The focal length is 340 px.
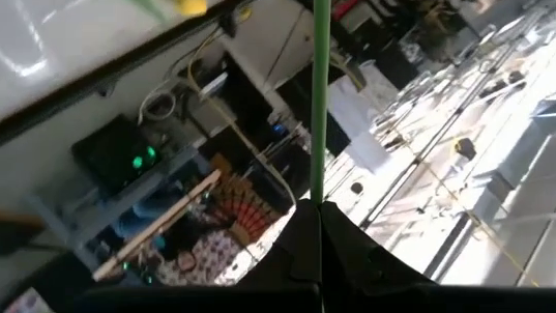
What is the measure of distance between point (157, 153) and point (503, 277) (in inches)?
140.14

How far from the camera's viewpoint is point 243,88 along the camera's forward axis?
11.243ft

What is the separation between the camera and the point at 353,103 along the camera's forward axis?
4622 mm

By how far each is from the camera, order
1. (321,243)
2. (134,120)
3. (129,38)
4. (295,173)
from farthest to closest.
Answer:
(295,173), (134,120), (129,38), (321,243)

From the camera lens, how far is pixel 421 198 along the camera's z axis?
458.2 cm

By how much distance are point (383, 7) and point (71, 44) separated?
4.750 m

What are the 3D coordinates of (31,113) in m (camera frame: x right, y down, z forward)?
(-0.320, -0.056, 0.439)

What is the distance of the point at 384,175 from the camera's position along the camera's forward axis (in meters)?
4.655

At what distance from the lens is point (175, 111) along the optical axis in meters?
3.474

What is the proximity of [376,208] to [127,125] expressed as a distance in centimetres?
336.7

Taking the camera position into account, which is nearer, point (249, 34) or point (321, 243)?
point (321, 243)

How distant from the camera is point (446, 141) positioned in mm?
4541

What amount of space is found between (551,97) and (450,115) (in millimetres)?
1169

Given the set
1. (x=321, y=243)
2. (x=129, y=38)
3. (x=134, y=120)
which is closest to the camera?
(x=321, y=243)

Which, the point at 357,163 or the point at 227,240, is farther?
the point at 357,163

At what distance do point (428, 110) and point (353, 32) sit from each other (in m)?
1.477

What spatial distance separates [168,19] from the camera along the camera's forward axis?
50.4cm

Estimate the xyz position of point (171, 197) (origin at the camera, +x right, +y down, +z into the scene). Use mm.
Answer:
(-974, 376, 3079)

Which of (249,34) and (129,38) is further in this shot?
(249,34)

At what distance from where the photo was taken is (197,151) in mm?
3257

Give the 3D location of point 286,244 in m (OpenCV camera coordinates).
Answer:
(0.002, 0.019, 0.074)

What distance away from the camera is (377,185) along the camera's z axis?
4665 mm

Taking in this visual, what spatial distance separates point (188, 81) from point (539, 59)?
443.9 cm
